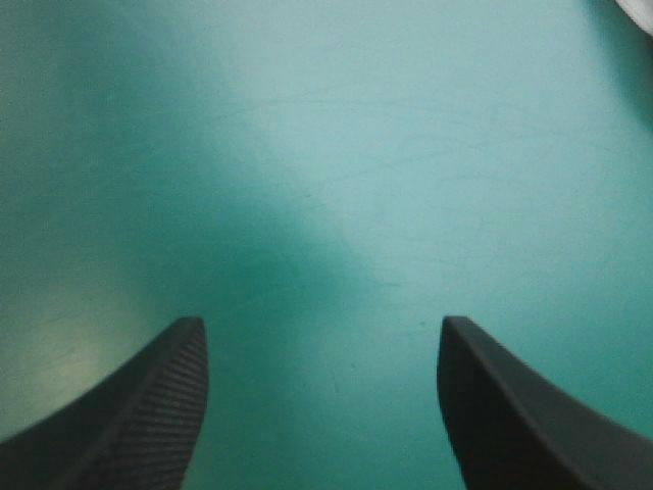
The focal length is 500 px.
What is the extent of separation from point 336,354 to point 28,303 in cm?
14.5

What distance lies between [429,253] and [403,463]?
10.3 centimetres

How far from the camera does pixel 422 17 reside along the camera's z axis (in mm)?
249

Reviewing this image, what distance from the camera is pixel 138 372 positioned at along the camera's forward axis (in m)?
0.090

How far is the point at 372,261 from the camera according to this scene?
248 millimetres

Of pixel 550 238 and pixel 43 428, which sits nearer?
pixel 43 428

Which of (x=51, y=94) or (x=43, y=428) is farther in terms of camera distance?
(x=51, y=94)

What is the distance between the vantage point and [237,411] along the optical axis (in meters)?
0.243

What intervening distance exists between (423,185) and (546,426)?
18.3 centimetres

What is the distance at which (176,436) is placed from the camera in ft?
0.321

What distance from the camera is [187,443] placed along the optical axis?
0.105 m

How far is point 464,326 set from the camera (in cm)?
11.0

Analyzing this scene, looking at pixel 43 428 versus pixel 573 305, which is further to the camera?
pixel 573 305

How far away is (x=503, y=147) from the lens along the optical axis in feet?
0.830

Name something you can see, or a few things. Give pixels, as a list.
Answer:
- T-shirt (635, 9)

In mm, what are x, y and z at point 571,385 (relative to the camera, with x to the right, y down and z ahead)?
(125, 83, 255)

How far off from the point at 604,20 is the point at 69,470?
29.3 cm

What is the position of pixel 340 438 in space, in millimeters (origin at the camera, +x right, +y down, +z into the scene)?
(9, 106, 246)
